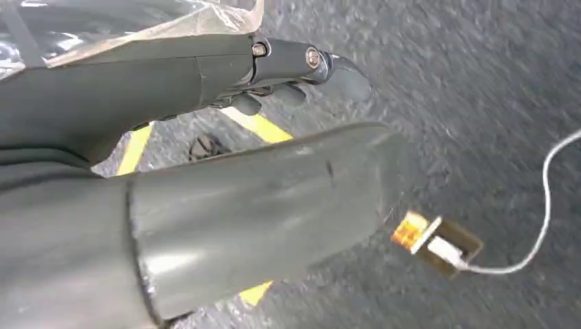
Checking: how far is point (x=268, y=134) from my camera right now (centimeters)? 69.0 cm from the camera.
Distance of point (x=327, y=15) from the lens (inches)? I'd estimate 23.4 in.
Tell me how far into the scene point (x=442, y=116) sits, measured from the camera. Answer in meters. Point (x=442, y=116) sits about 0.591 m away.
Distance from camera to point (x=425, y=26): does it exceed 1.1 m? No.
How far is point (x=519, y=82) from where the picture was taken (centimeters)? About 54.5 cm.
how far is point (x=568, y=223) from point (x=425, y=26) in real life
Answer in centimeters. I'd say 48.7 cm.
